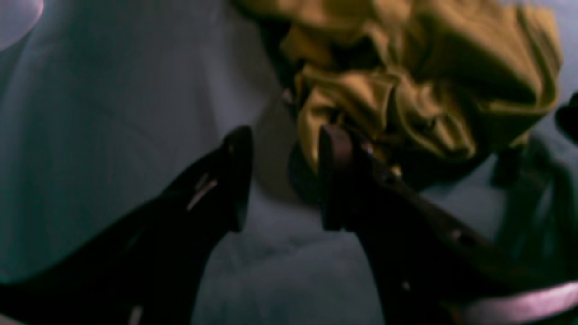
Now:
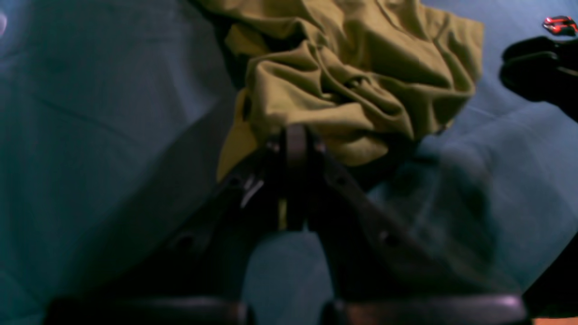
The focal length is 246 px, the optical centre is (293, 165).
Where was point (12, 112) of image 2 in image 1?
[43, 106]
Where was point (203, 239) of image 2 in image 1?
on the gripper
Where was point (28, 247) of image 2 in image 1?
[34, 248]
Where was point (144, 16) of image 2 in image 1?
[182, 17]
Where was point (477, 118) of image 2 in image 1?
[555, 143]
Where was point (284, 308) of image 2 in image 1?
out of view
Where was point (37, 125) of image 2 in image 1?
[65, 120]
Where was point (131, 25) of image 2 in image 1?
[169, 25]
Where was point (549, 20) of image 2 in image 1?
out of view
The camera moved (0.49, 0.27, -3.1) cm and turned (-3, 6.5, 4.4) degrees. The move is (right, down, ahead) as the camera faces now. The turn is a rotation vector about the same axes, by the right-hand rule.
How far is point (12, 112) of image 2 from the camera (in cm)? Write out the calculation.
Match in image 1: (43, 106)
Lens distortion: too large to triangulate
Depth by eye ≈ 21.5 cm
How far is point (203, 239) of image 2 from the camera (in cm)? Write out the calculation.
Match in image 1: it moves with the camera, so can't triangulate
Depth by eye ≈ 6.1 cm
